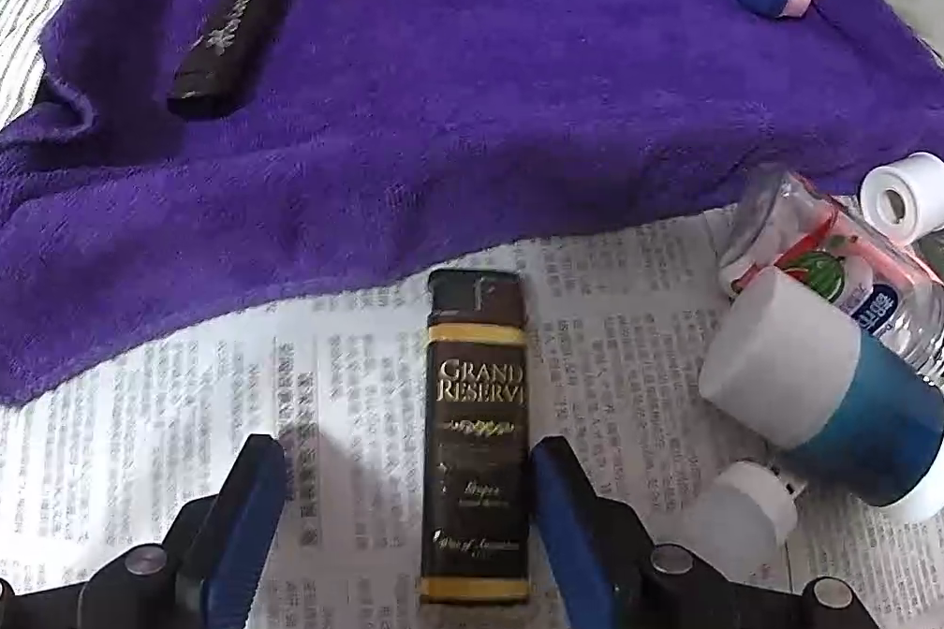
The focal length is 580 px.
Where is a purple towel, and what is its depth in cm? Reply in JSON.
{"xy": [462, 103], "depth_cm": 16.3}
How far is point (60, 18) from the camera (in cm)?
14.5
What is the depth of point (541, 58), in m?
0.173
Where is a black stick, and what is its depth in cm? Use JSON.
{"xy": [232, 42], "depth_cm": 16.3}
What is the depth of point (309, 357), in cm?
13.4
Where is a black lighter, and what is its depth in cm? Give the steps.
Pixel: (476, 440)
Edges: (423, 436), (528, 436)
Span in the image = 528 - 423 = 105 px
Actual span ≈ 2.2 cm
Distance = focal length * actual span / span in the image = 580 * 2.2 / 105 = 12.2 cm
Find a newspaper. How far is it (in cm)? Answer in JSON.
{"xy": [134, 421], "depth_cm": 12.6}
